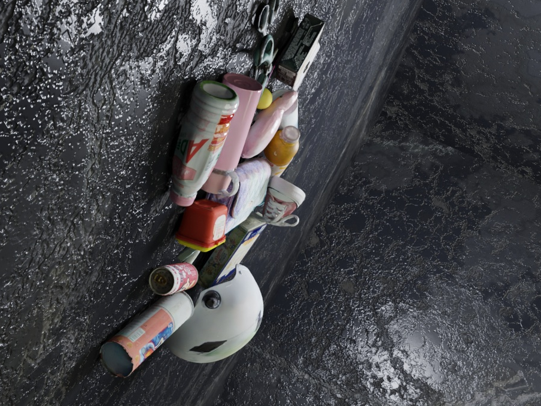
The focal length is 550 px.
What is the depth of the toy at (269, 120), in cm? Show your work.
Edges: (292, 90), (242, 158)
Real size parallel to the image plane ≈ 16.3 cm
Size in the image = √((292 - 242)² + (158 - 90)²) = 84 px
Distance from the camera = focal length × real size / size in the image = 550 × 16.3 / 84 = 106.7 cm
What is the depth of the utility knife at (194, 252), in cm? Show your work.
Edges: (177, 241), (224, 234)
Real size parallel to the image plane ≈ 9.9 cm
Size in the image = √((224 - 177)² + (241 - 234)²) = 48 px
Distance from the camera = focal length × real size / size in the image = 550 × 9.9 / 48 = 113.4 cm
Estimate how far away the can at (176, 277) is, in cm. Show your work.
Edges: (148, 284), (198, 272)
Real size parallel to the image plane ≈ 9.5 cm
Size in the image = √((198 - 148)² + (284 - 272)²) = 51 px
Distance from the camera = focal length × real size / size in the image = 550 × 9.5 / 51 = 102.5 cm
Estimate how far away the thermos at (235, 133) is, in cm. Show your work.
Edges: (241, 73), (218, 193)
Real size parallel to the image plane ≈ 19.9 cm
Size in the image = √((241 - 218)² + (193 - 73)²) = 122 px
Distance from the camera = focal length × real size / size in the image = 550 × 19.9 / 122 = 89.7 cm
